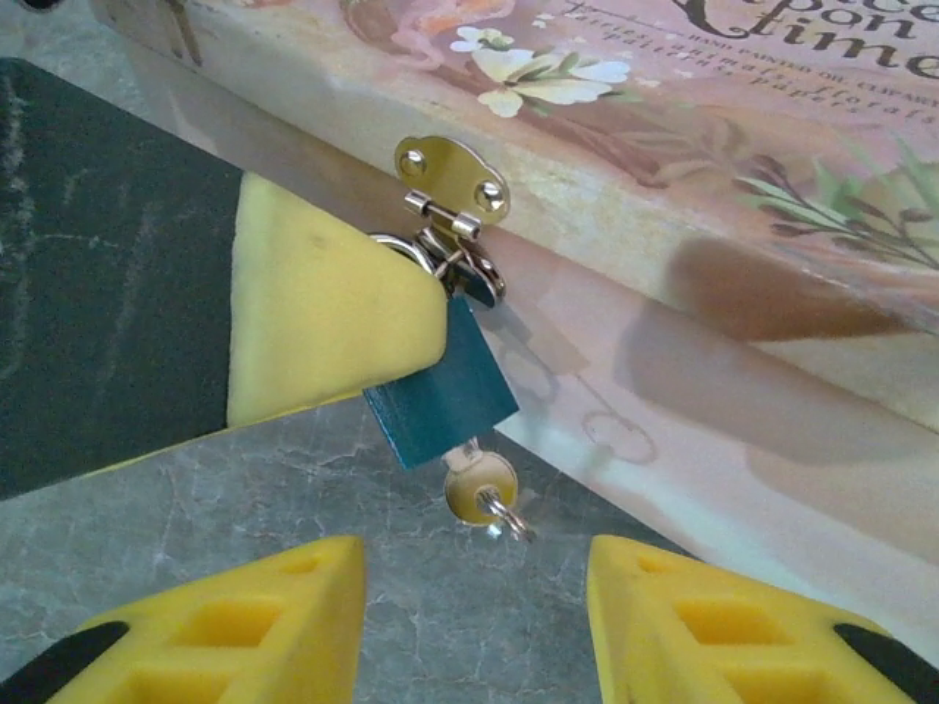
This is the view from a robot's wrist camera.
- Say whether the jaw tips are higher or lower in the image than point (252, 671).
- The jaw tips are higher in the image.
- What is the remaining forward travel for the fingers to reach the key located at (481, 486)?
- The key located at (481, 486): 23 millimeters.
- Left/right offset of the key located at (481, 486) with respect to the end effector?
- Should be 1 millimeter right.
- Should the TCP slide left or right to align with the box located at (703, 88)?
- My answer: right.
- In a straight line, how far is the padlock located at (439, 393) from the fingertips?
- The gap is 29 millimeters.
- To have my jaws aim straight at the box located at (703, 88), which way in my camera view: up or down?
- Up in the wrist-cam view.
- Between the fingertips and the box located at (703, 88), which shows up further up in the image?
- The box located at (703, 88) is further up in the image.
